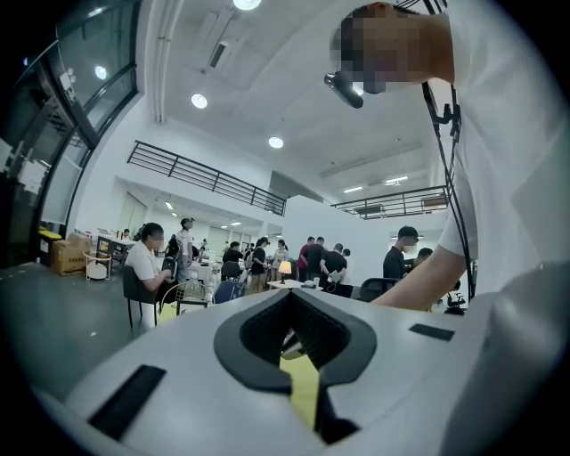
Question: camera to the surface at [286, 103] distance pls
(in m)
Answer: 3.38 m

Question: Can you tell how far the surface at [232, 255] is from the camera? (in m)
Answer: 3.37 m

Question: For the surface at [287, 264] and the surface at [232, 173], which is farther from the camera?
Answer: The surface at [232, 173]

Question: From where this photo was taken, how far away is the surface at [312, 159]? (in m)
Answer: 5.72 m

Question: distance from camera to the surface at [187, 135]? (in m)
Answer: 3.36 m

